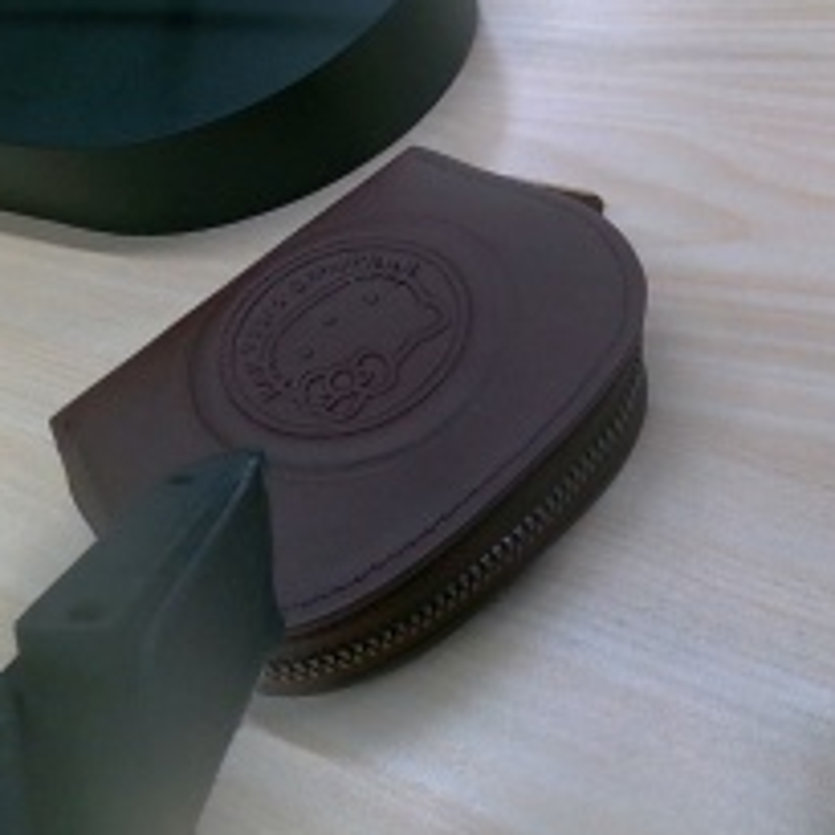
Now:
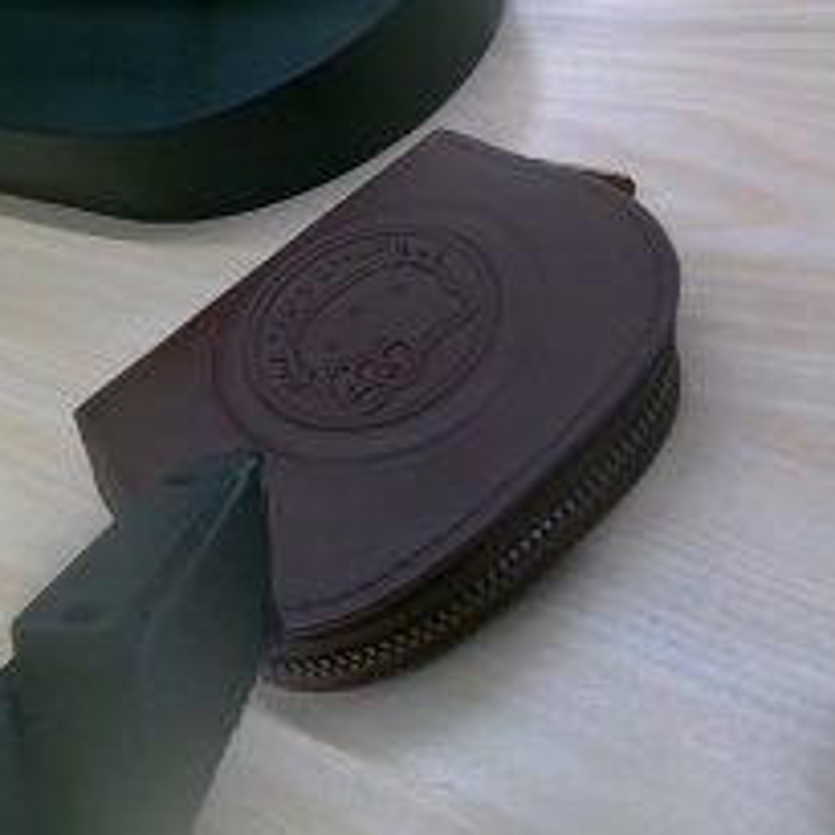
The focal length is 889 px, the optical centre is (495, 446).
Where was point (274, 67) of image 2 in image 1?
[250, 84]
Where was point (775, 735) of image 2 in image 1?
[738, 733]
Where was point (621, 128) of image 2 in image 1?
[590, 148]
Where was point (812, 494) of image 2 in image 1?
[773, 502]
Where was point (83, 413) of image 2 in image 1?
[58, 422]
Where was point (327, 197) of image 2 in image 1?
[302, 212]
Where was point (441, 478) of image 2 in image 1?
[415, 484]
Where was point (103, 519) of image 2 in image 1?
[79, 527]
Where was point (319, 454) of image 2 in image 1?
[295, 461]
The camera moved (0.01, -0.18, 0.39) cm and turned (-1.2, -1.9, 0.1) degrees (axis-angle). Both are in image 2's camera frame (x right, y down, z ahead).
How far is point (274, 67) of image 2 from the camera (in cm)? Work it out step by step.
Match in image 1: (250, 84)
Lens distortion: small
With the camera's turn undone = (250, 84) rotated by (1.2, 1.9, -0.1) degrees = (279, 66)
Parallax in x = 279 - 274 = 5 px, too small to triangulate
Depth by eye ~ 26.2 cm
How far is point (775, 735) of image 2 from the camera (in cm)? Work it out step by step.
Match in image 1: (738, 733)
Lens distortion: small
With the camera's turn undone = (738, 733) rotated by (1.2, 1.9, -0.1) degrees = (769, 715)
Parallax in y = 715 - 735 = -20 px
Pixels from centre = 715 - 446 = 269 px
Depth = (focal length * move down - pixels from centre * move ahead) / parallax = (889 * (-0.18) - 269 * 0.39) / (-20) = (-160.02 - 104.91) / (-20) = -264.93 / (-20) = 13.2 cm
